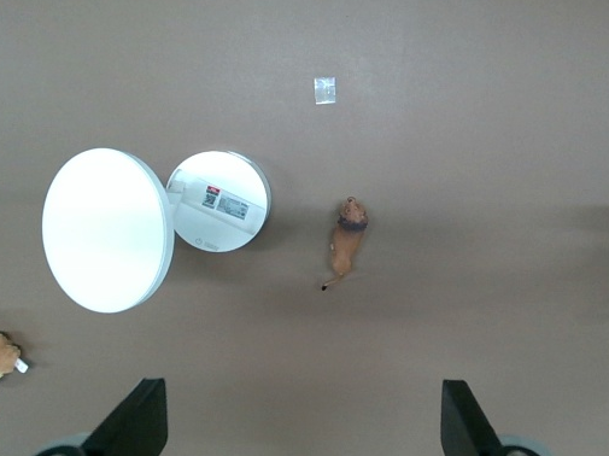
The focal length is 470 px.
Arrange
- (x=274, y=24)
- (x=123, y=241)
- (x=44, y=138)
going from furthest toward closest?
(x=44, y=138)
(x=274, y=24)
(x=123, y=241)

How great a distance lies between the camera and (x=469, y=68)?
1.737 feet

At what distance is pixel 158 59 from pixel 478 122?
0.38 m

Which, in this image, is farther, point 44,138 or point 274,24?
point 44,138

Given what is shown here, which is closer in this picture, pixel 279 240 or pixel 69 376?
pixel 279 240

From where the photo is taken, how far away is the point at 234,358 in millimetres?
617

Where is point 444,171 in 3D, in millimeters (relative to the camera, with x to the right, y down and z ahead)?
(170, -68, 556)

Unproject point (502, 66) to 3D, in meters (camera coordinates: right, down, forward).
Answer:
(0.232, -0.189, 0.527)

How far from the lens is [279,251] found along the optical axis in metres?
0.58

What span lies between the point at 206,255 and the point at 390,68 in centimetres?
31.6

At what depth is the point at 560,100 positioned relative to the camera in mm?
532

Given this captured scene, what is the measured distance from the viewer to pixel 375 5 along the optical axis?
0.52m

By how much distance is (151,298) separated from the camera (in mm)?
606

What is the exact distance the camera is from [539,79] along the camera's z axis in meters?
0.53

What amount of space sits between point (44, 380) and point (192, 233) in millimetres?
299

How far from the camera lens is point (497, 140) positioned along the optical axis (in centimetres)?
54.5

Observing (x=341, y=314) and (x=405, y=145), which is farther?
(x=341, y=314)

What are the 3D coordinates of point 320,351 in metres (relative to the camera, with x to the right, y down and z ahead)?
(0.021, 0.160, 0.610)

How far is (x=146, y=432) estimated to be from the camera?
0.461 feet

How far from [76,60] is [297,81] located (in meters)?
0.26

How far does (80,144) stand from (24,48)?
4.78 inches

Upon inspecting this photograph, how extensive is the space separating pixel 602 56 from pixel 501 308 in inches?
12.93

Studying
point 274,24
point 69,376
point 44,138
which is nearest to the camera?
point 274,24
